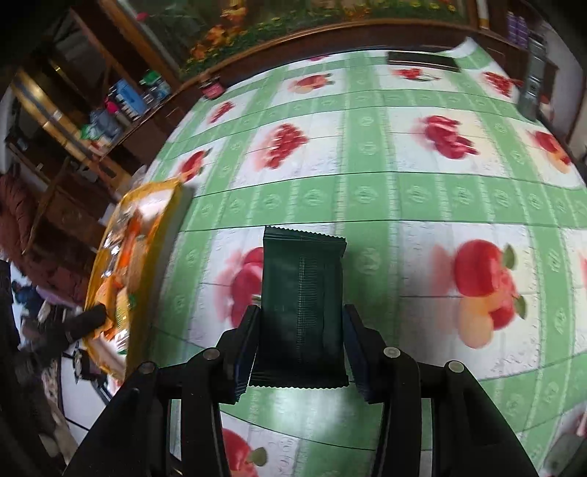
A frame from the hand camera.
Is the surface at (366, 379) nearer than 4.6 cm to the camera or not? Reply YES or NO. NO
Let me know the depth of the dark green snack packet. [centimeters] 12.2
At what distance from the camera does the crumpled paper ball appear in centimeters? Not in view
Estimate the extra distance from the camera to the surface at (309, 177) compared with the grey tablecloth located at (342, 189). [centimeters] Grey tablecloth not found
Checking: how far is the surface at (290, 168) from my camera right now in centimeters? 25.5
